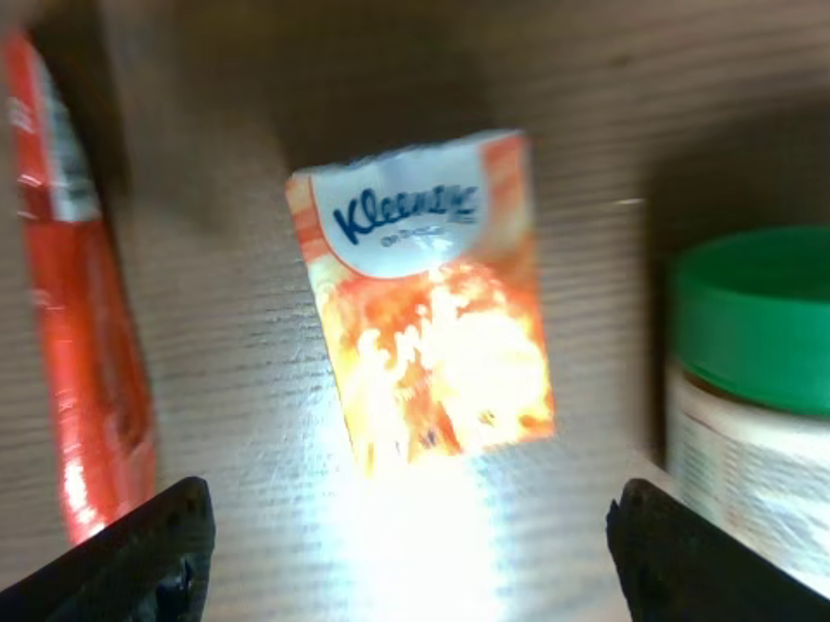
How about the Kleenex pack located at <426, 294>, does it exceed 0.07 m across? -> no
What's the range from the camera to the Kleenex pack located at <426, 294>? Tell me briefly. -> The camera sees the Kleenex pack located at <426, 294> at a depth of 0.116 m.
